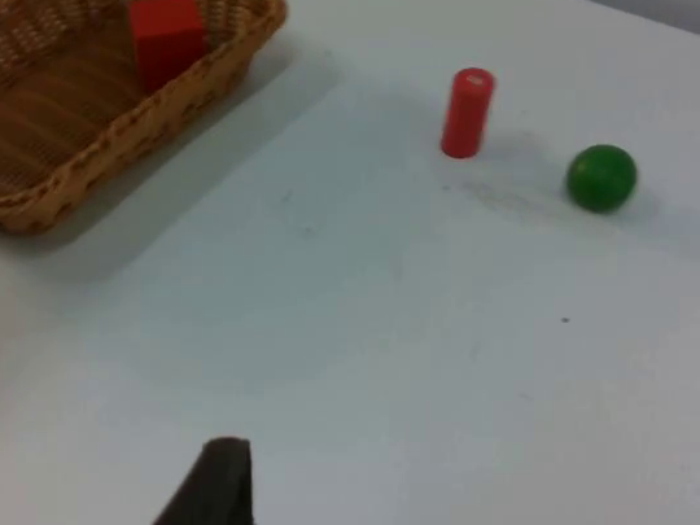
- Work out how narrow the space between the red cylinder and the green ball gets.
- 6.3 centimeters
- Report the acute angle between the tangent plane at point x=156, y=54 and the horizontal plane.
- 87°
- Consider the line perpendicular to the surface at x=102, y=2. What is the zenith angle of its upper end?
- 74°
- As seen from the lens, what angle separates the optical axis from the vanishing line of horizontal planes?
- 48°
